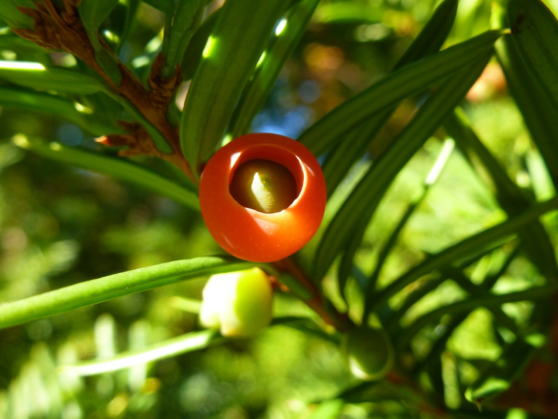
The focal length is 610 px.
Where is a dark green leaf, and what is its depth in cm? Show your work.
Location: (392, 165)
Edges: (314, 269), (484, 52)
Span in pixels = √((484 - 314)² + (269 - 52)²) = 276 px
True span ≈ 2.2 cm
Distance from the camera = focal length × true span / span in pixels = 610 × 2.2 / 276 = 4.9 cm
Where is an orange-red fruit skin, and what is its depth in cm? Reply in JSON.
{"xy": [254, 223], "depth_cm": 3.8}
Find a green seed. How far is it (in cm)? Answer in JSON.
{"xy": [263, 186], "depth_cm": 4.0}
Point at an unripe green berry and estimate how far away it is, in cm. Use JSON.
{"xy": [237, 303], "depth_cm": 4.9}
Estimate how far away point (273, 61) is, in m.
0.045
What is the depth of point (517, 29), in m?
0.040
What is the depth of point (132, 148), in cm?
4.6
